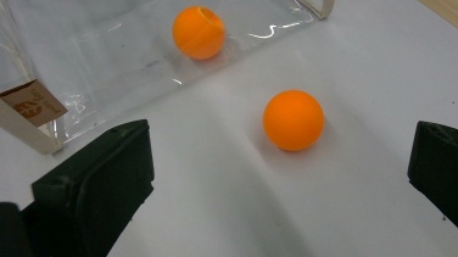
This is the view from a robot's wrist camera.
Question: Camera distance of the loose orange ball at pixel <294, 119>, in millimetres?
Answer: 162 mm.

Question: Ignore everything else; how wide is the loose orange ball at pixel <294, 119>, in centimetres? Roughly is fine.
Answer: 4 cm.

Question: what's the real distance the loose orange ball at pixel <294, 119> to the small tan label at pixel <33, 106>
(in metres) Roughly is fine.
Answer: 0.15 m.

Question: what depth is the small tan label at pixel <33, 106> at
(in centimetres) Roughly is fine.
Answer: 15 cm.

